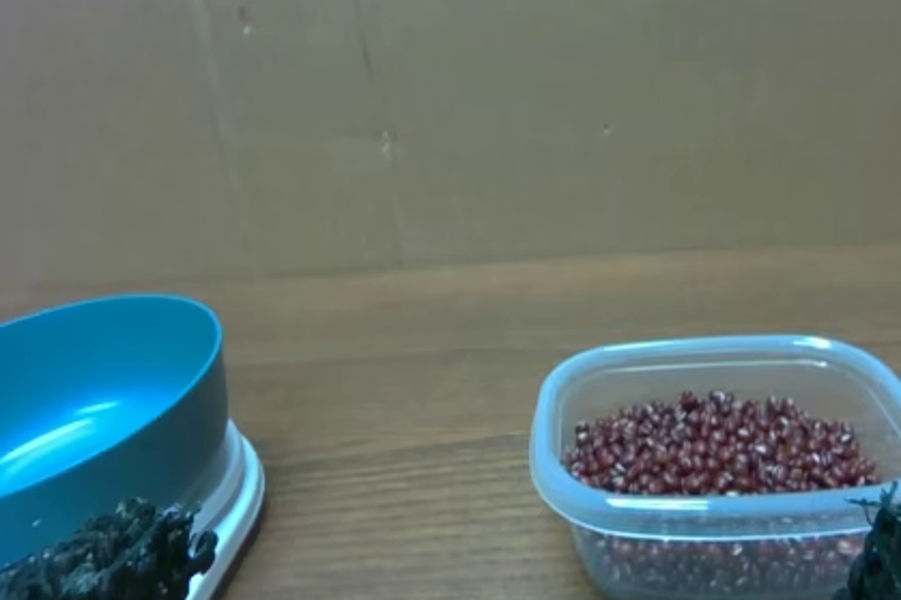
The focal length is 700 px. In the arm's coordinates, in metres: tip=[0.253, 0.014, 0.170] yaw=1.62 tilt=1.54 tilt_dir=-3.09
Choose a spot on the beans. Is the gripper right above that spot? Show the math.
Beans: at (719, 446)
Going straight down, the gripper lands: below the picture
Offset right in the picture ≈ 0.071 m
Offset up in the picture ≈ 0.175 m
Picture right, in the arm's axes = (cos(yaw), sin(yaw)) = (cos(1.62), sin(1.62)) = (-0.049, 0.999)
Picture up, in the arm's axes = (-sin(yaw), cos(yaw)) = (-0.999, -0.049)
Move = offset right · picture right + offset up · picture up = 0.071 · (-0.049, 0.999) + 0.175 · (-0.999, -0.049) = (-0.178, 0.062) m
Goal = tip + move = (0.253, 0.014) + (-0.178, 0.062) = (0.075, 0.076) m
Length of the move = √((-0.178)² + 0.062²) = 0.188 m
Lined up (within 0.02 m)? 0.188 ≥ 0.02, so no
